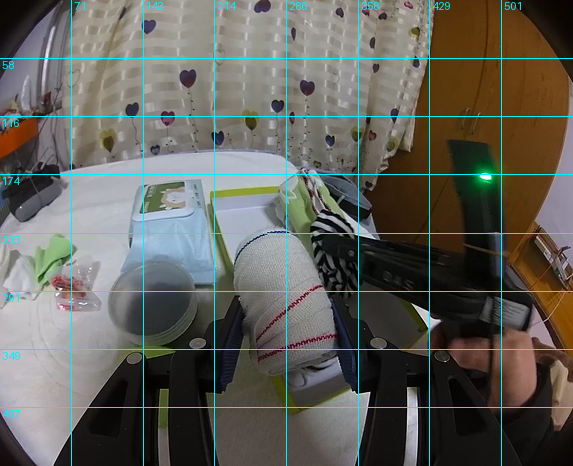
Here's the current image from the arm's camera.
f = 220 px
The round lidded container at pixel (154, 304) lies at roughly 0.128 metres from the camera.
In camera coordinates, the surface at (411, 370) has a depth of 0.062 metres.
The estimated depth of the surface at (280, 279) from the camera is 0.099 metres.
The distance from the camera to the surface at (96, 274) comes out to 0.184 metres.
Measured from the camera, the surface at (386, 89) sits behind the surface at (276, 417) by 0.544 metres.
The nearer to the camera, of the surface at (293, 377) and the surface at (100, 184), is the surface at (293, 377).
